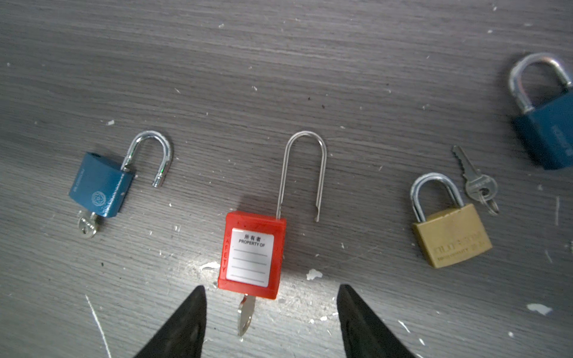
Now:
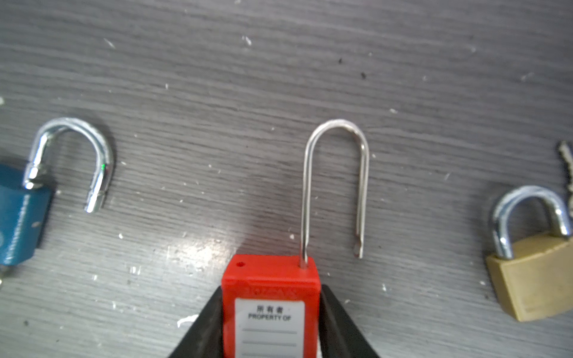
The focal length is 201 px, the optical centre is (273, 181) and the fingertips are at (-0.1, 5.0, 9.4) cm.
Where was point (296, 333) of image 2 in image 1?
[267, 256]
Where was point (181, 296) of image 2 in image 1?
[204, 247]
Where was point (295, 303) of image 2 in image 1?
[268, 235]
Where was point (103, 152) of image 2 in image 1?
[167, 151]
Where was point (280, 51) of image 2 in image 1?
[274, 93]
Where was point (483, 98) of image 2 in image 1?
[399, 119]
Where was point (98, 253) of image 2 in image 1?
[155, 216]
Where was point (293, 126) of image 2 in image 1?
[280, 136]
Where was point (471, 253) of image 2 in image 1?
[402, 222]
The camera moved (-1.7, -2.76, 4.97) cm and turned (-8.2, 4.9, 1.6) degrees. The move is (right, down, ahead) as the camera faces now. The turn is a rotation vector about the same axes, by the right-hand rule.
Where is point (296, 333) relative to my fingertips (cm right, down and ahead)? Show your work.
In image 1: (267, 256)
Lens distortion: small
With the camera's turn undone = (267, 256) rotated by (8.2, -4.9, -1.6) degrees = (252, 225)
Parallax in y = 225 - 333 = -108 px
Pixels from centre = 225 - 181 = 44 px
Depth = (focal length * move down - pixels from centre * move ahead) / parallax = (201 * (-2.76) - 44 * 4.97) / (-108) = (-554.76 - 218.68) / (-108) = -773.44 / (-108) = 7.2 cm
Right of the camera ≈ 0.8 cm
Down from the camera ≈ 5.1 cm
From the fingertips = (right, down, depth) - fingertips = (0.8, 5.1, 7.2) - (-0.1, 5.0, 9.4) = (0.9, 0.1, -2.2) cm
Would the fingertips close on that exact spot? yes
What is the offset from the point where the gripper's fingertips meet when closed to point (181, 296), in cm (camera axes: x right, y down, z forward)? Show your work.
In image 1: (204, 247)
Lens distortion: small
With the camera's turn undone = (204, 247) rotated by (8.2, -4.9, -1.6) degrees = (189, 220)
Parallax in y = 220 - 296 = -76 px
Pixels from centre = 220 - 181 = 39 px
Depth = (focal length * move down - pixels from centre * move ahead) / parallax = (201 * (-2.76) - 39 * 4.97) / (-76) = (-554.76 - 193.83) / (-76) = -748.59 / (-76) = 9.8 cm
Right of the camera ≈ -4.5 cm
Down from the camera ≈ 5.3 cm
From the fingertips = (right, down, depth) - fingertips = (-4.5, 5.3, 9.8) - (-0.1, 5.0, 9.4) = (-4.4, 0.3, 0.4) cm
Would the fingertips close on that exact spot? maybe
